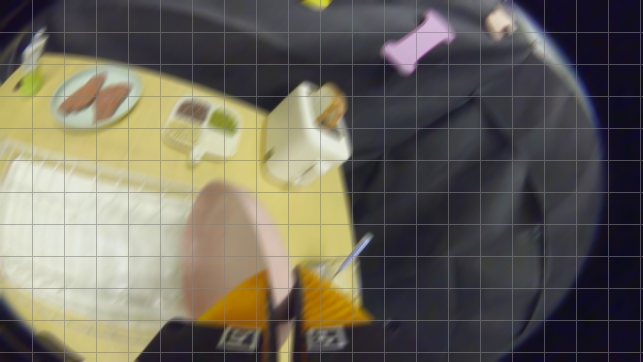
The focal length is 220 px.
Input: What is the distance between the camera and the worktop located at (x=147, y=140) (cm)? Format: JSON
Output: {"value_cm": 30.7}
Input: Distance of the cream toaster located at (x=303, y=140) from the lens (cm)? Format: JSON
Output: {"value_cm": 38.7}
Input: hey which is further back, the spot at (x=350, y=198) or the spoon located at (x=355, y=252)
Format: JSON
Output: {"value": "spot at (x=350, y=198)"}
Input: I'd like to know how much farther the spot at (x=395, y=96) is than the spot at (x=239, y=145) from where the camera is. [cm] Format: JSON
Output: {"value_cm": 23.1}
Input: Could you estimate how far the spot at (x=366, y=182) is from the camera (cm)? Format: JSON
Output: {"value_cm": 105.2}
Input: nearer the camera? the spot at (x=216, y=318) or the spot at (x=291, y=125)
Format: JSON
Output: {"value": "spot at (x=216, y=318)"}
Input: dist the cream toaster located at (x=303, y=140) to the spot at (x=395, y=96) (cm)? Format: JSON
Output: {"value_cm": 52.6}
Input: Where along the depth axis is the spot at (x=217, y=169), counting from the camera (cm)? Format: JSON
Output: {"value_cm": 40.3}
